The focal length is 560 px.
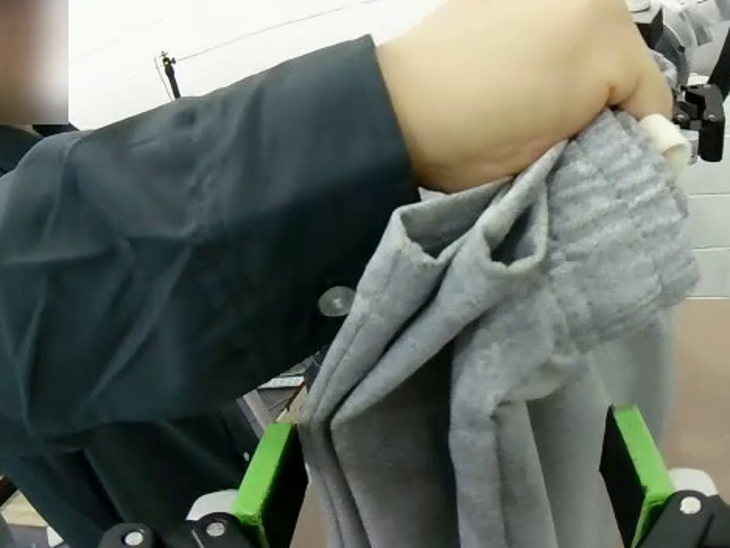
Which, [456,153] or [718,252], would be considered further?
[718,252]

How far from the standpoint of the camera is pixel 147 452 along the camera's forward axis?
482mm

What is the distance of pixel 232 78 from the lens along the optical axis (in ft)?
6.58

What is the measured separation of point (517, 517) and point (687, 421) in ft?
1.86

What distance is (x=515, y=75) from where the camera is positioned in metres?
0.16

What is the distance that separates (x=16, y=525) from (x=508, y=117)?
8.513ft

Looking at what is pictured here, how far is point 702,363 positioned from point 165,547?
2.442ft

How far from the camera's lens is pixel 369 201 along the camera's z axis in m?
0.17

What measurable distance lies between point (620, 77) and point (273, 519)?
16.2cm

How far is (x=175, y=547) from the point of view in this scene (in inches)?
4.03

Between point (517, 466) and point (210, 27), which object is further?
point (210, 27)

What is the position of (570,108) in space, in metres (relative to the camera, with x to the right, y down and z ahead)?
(0.063, -0.050, 0.159)

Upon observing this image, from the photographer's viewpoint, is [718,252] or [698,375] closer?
[698,375]

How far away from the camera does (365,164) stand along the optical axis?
16.3cm

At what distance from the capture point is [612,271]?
0.480ft

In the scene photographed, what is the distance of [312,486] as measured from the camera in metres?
0.67

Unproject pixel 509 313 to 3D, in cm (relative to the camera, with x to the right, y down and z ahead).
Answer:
(3.7, 1.0, 14.2)

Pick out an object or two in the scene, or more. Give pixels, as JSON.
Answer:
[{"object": "hanging pants", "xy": [486, 377]}]
